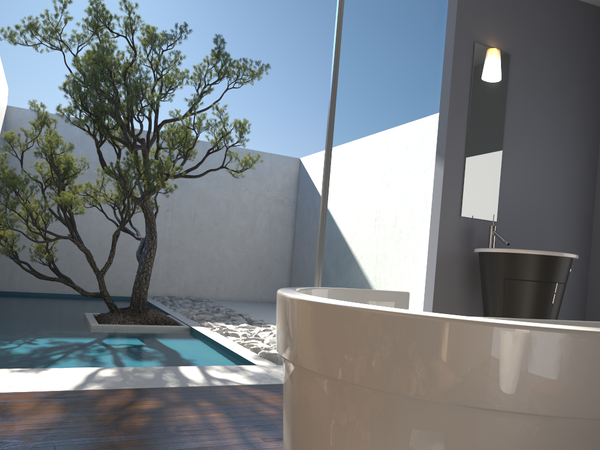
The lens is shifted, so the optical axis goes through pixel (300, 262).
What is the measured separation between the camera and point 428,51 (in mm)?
3739

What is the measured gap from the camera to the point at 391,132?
3624mm

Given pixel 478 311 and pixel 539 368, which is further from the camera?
pixel 478 311

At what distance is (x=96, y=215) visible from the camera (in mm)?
8263

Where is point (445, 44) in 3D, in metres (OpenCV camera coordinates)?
(1.06, -1.59, 3.77)

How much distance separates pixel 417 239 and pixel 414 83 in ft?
3.66

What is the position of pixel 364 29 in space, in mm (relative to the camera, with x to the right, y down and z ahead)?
(433, -1572, 3496)

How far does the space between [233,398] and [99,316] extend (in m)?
3.43

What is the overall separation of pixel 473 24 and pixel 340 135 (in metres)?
1.37

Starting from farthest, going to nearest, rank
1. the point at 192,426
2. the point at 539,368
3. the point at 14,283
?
the point at 14,283
the point at 192,426
the point at 539,368

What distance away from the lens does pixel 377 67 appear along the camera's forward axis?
355 centimetres

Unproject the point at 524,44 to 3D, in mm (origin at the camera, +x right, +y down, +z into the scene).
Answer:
(1728, -1684, 3996)

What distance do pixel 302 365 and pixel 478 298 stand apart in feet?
10.4

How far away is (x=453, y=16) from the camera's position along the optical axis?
3724 mm

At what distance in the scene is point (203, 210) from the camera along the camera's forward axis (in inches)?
355

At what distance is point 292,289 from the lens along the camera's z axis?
3.95ft

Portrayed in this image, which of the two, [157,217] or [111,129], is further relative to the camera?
[157,217]

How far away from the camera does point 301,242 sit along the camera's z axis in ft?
31.1

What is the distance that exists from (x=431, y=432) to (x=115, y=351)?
149 inches

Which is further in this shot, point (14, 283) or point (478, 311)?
point (14, 283)

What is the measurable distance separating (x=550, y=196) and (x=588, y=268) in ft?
2.52

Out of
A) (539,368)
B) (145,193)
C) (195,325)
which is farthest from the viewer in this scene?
(195,325)

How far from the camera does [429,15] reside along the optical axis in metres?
3.73
